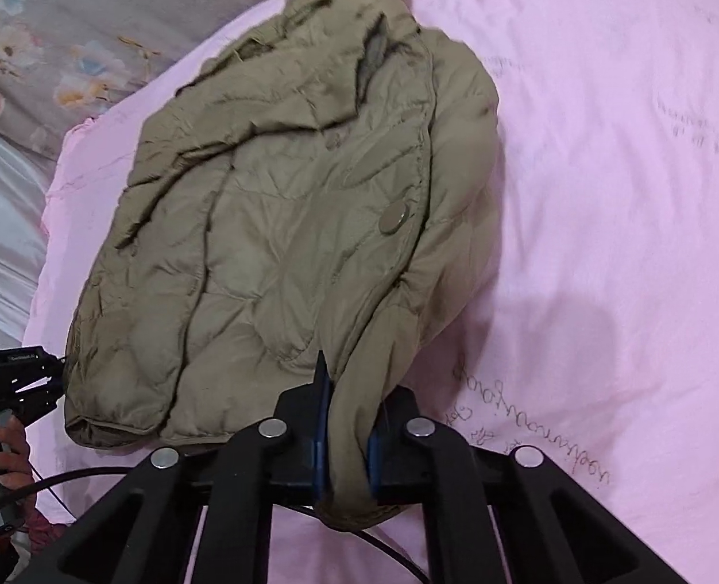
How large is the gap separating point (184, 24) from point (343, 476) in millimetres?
826

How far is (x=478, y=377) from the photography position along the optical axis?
15.4 cm

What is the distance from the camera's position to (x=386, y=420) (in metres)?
0.086

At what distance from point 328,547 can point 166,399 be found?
14.0cm

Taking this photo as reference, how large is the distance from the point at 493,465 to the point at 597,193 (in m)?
0.158

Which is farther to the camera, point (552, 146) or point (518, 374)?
point (552, 146)

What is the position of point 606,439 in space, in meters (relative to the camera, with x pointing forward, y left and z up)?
(0.114, -0.105, -0.065)

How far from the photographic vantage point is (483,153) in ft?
0.444

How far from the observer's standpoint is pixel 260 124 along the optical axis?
0.769 feet

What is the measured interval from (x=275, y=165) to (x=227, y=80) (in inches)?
6.21

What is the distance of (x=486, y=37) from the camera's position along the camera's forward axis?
238mm

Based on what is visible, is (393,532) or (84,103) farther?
(84,103)

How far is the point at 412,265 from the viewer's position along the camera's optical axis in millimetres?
117

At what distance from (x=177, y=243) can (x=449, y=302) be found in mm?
216

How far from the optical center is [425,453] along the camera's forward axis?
0.074 m

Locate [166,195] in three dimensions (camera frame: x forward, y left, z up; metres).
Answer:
(0.283, 0.179, 0.087)

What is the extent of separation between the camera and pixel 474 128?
0.140 meters

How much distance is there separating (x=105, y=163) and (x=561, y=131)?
780mm

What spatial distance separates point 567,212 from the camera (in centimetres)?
16.0

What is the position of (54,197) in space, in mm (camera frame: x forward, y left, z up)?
(615, 766, 221)

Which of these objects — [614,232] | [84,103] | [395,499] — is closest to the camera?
[395,499]

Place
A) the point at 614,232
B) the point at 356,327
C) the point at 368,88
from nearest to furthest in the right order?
the point at 356,327 → the point at 614,232 → the point at 368,88

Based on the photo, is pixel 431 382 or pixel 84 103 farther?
pixel 84 103
